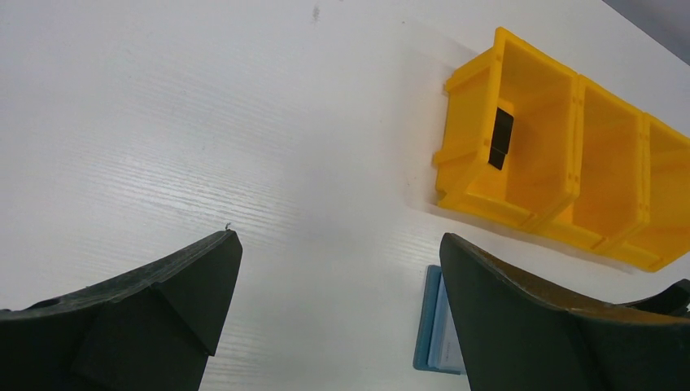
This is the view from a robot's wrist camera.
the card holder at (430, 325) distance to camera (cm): 34.8
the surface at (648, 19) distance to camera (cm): 61.8
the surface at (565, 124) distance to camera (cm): 37.2
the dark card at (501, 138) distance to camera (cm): 42.4
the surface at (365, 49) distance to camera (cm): 36.7
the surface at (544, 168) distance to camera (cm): 38.2
